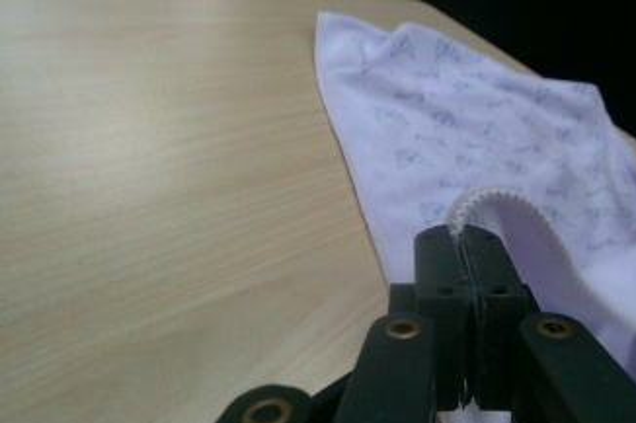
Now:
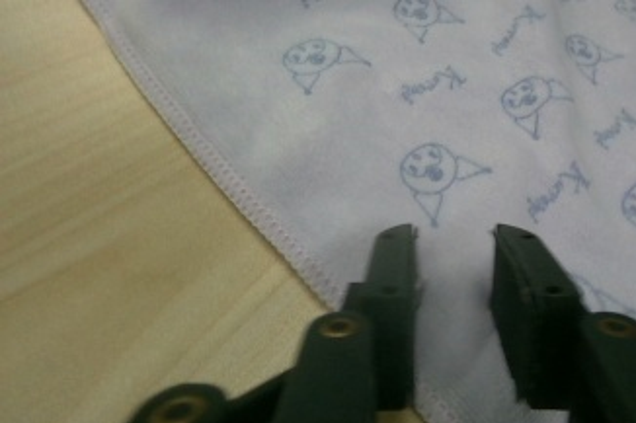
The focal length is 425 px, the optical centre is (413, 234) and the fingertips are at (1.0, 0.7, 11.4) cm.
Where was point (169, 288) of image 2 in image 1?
[313, 299]
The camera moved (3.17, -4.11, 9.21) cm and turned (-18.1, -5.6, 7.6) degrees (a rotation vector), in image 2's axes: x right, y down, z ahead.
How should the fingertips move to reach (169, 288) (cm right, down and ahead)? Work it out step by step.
In image 1: (313, 299)
Lens distortion: small
With the camera's turn undone = (313, 299) rotated by (18.1, 5.6, -7.6) degrees = (357, 174)
Disparity in x = 357 - 169 = 188 px
Pixels from centre = 357 - 413 = -56 px
Depth = (focal length × move right - pixels from centre × move ahead) / disparity = (425 × 3.17 - (-56) × 9.21) / 188 = (1347.25 - (-515.76)) / 188 = 1863.01 / 188 = 9.9 cm
Right of the camera = (x - centre x) × depth / focal length = (169 - 413) × 9.9 / 425 = -5.7 cm
Down from the camera = (y - centre y) × depth / focal length = (288 - 234) × 9.9 / 425 = 1.3 cm
From the fingertips = (right, down, depth) - fingertips = (-5.7, 1.3, 9.9) - (1.0, 0.7, 11.4) = (-6.7, 0.6, -1.5) cm
Between the fingers? no
